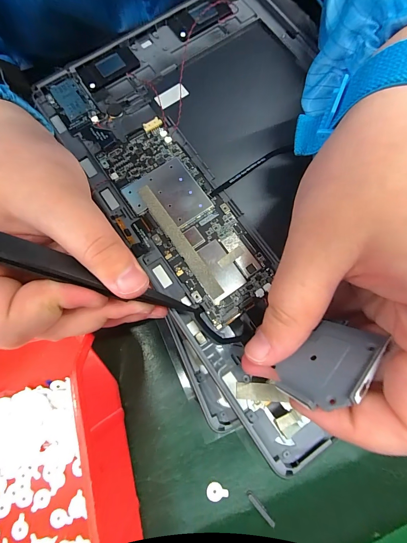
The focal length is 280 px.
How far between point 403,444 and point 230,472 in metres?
0.123

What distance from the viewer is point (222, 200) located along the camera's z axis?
0.526ft

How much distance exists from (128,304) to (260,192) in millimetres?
99

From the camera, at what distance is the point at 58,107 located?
17.5 centimetres

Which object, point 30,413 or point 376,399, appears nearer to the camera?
point 376,399

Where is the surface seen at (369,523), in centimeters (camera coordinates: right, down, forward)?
(9.4, 14.2, 15.7)

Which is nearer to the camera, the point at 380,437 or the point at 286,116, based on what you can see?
the point at 380,437

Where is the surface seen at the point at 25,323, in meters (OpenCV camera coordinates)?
(-0.067, 0.019, 0.104)

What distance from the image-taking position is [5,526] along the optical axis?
15.4cm

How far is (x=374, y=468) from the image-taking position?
0.164 m

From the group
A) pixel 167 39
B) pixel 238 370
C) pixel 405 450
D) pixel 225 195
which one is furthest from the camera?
pixel 167 39

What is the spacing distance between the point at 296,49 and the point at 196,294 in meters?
0.172

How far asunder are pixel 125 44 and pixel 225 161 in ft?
0.346

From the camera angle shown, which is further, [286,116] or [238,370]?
[286,116]

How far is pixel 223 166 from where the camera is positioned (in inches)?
6.58

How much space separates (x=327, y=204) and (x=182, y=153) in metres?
0.108

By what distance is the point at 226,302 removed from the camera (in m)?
0.146

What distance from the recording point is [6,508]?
0.156 metres

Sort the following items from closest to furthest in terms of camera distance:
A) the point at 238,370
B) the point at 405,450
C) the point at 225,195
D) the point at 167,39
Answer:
the point at 405,450
the point at 238,370
the point at 225,195
the point at 167,39

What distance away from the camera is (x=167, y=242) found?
0.506ft

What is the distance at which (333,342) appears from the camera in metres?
0.101

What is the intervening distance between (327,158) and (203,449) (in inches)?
6.66

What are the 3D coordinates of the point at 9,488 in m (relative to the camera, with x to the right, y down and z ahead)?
(-0.110, 0.123, 0.158)
